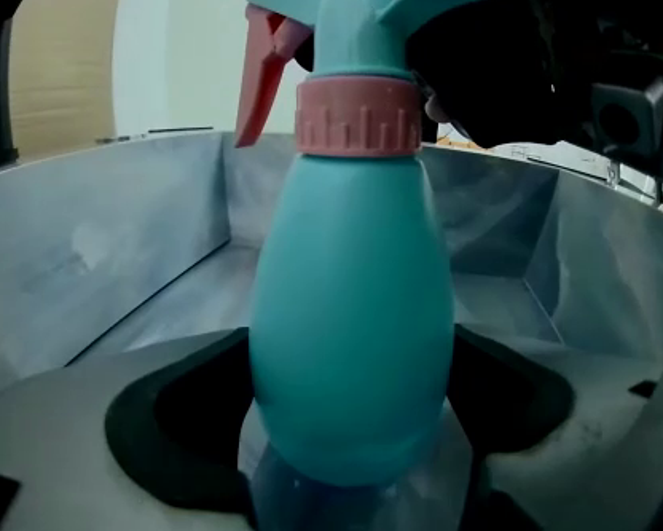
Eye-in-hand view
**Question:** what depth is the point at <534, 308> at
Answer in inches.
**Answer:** 7.4

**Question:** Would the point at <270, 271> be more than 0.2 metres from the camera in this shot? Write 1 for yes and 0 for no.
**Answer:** 0

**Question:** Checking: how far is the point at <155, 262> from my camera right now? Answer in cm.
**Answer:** 19.7

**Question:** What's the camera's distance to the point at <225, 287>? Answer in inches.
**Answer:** 9.0

